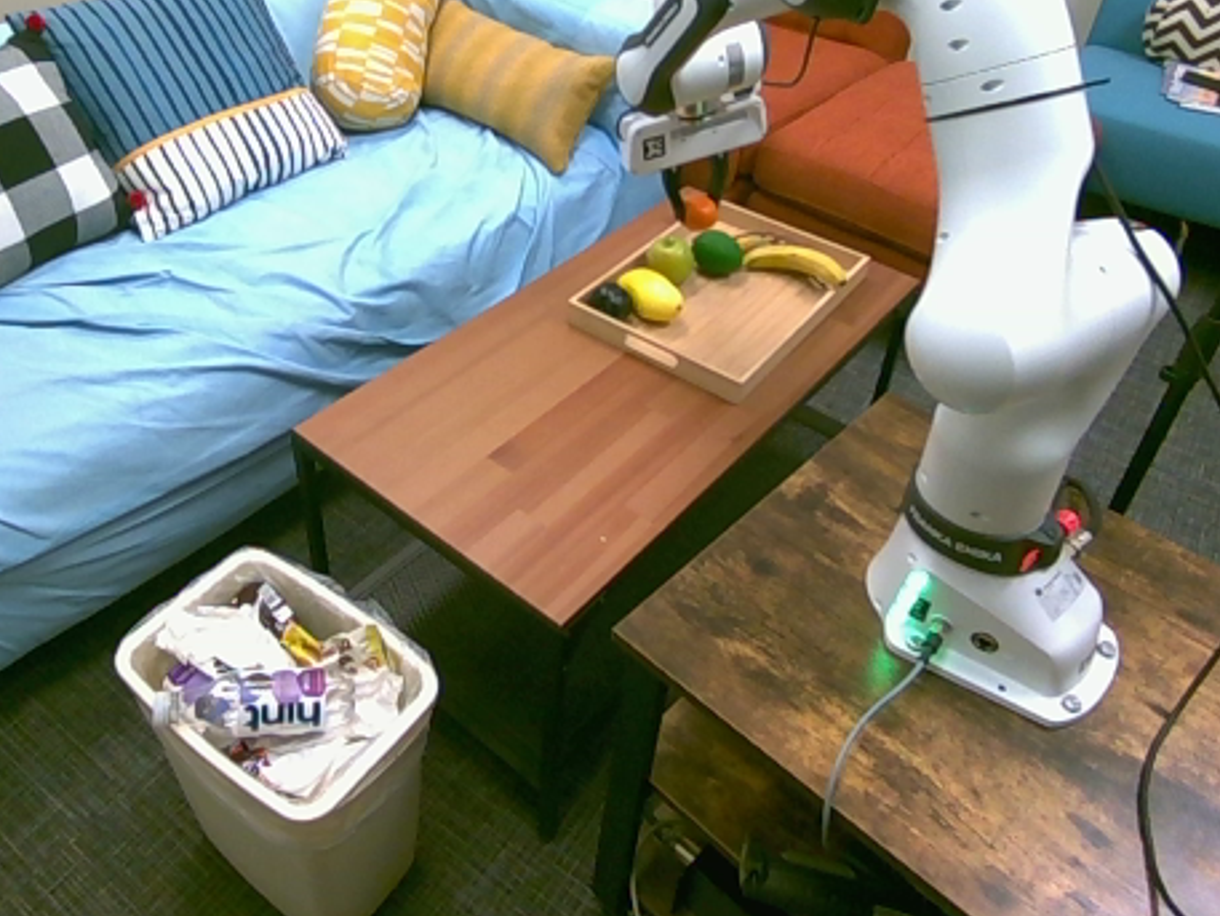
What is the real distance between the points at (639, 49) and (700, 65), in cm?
7.3
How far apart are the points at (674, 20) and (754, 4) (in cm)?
9.9
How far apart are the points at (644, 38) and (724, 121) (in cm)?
26.3
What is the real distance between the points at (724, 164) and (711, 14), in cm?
39.8
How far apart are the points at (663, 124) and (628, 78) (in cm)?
16.5
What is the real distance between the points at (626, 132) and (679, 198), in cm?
13.3
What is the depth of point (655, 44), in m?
1.15
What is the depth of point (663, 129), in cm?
136.4
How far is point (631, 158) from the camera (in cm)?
137.4
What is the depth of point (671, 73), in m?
1.15
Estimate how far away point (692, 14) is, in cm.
107.7
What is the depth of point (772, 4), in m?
1.03
